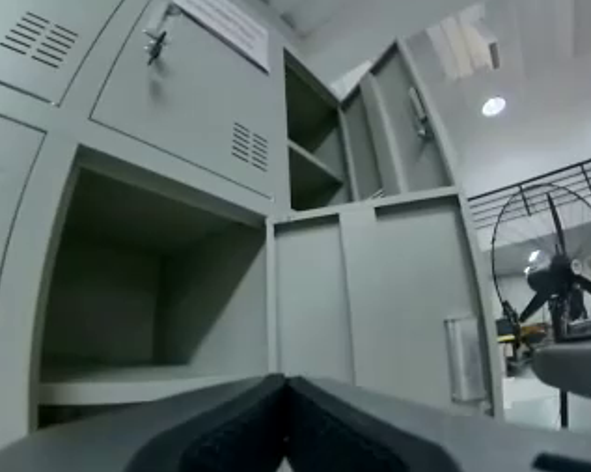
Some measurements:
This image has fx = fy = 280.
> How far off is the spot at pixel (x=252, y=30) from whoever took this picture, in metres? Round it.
About 0.49 m.
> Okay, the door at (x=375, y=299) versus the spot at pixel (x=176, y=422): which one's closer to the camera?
The nearer one is the spot at pixel (x=176, y=422).
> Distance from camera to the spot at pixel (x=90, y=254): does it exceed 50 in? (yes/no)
no
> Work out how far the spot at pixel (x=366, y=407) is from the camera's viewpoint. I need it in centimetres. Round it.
The depth is 8 cm.
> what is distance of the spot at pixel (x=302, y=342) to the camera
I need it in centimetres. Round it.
33 cm or so.
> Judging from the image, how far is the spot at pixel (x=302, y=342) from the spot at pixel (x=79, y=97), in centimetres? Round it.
~36 cm
